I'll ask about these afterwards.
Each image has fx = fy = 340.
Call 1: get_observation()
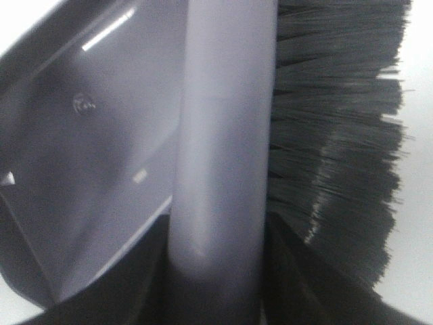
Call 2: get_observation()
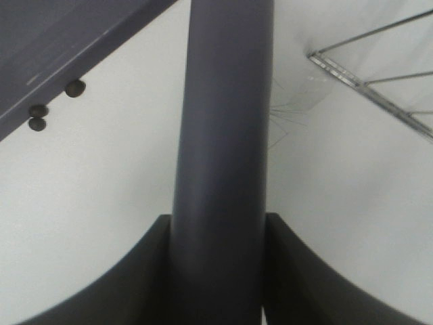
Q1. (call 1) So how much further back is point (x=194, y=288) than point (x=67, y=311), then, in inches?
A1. About 1.0 inches.

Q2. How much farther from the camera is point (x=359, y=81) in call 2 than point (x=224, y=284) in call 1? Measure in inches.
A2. 5.7 inches.

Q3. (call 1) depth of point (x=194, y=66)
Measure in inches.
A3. About 4.0 inches.

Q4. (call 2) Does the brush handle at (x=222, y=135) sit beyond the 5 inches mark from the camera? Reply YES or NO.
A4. NO.

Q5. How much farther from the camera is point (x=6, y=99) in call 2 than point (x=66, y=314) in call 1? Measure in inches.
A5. 5.5 inches.

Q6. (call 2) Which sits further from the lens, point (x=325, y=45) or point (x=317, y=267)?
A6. Point (x=325, y=45).

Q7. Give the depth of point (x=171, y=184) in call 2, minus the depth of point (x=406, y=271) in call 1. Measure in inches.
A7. 3.6 inches.

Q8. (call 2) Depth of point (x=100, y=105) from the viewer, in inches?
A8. About 8.4 inches.

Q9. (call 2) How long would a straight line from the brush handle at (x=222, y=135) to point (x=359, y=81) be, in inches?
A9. About 6.8 inches.

